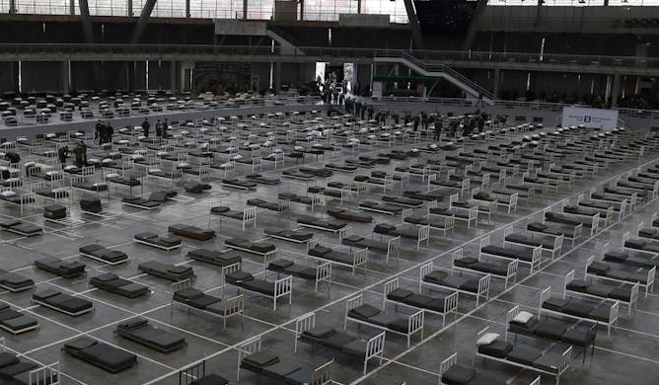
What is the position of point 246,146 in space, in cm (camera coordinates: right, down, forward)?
(-455, -252, 4010)

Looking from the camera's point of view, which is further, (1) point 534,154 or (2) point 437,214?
(1) point 534,154

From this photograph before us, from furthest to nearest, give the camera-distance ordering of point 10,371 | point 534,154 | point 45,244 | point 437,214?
point 534,154, point 437,214, point 45,244, point 10,371

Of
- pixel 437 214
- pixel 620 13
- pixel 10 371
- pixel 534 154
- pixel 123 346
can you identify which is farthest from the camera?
pixel 620 13

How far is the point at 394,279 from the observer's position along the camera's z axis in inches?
795

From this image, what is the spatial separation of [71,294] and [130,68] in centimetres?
5390

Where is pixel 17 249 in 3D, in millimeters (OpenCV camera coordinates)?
(-9025, 1621, 21285)

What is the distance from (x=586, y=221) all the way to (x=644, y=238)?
2056 millimetres

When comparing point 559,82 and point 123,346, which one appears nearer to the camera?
point 123,346

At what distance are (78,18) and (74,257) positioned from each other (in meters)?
51.4

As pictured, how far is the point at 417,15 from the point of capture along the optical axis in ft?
239

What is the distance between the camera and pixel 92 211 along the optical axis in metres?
25.3

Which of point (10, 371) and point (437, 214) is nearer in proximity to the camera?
point (10, 371)

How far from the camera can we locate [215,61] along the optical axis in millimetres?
69502

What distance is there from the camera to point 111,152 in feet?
119

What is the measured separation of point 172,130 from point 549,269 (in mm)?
29521

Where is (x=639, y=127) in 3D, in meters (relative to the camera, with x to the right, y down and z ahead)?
(22.63, -4.84, 55.69)

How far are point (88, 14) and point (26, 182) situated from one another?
3652cm

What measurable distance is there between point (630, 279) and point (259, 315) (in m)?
9.37

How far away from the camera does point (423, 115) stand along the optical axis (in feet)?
173

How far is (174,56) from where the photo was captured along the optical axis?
64240 millimetres

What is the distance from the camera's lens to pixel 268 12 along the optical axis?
74674 mm

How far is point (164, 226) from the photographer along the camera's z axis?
24.3m
